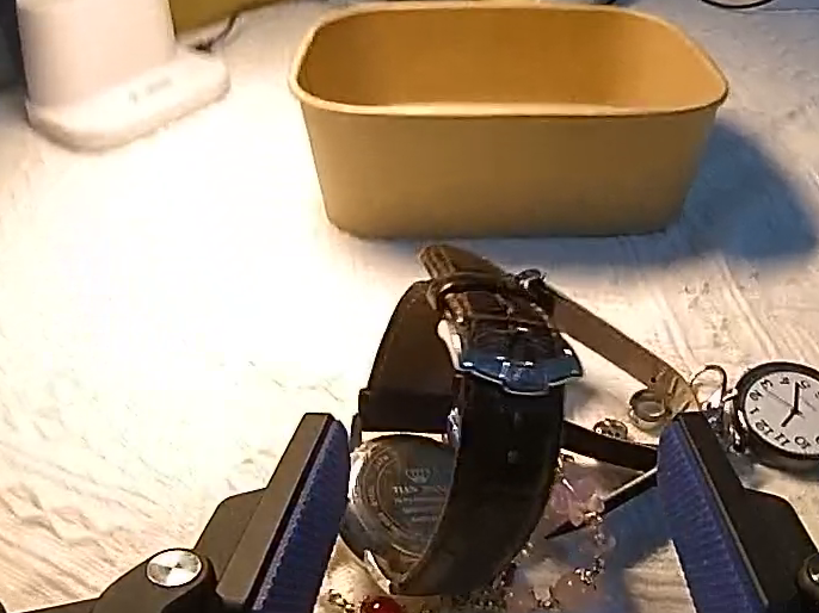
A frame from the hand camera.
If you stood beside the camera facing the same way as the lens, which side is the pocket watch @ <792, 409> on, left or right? Right.
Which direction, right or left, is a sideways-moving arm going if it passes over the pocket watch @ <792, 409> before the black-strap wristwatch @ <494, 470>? Left.
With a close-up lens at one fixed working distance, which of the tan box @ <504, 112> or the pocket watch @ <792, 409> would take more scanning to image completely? The tan box.
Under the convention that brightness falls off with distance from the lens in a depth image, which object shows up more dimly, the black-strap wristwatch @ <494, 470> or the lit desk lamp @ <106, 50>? The lit desk lamp.
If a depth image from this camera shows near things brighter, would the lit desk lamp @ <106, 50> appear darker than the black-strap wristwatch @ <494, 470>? Yes.
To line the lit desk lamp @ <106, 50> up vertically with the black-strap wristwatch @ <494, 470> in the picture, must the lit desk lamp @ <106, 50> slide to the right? Yes.
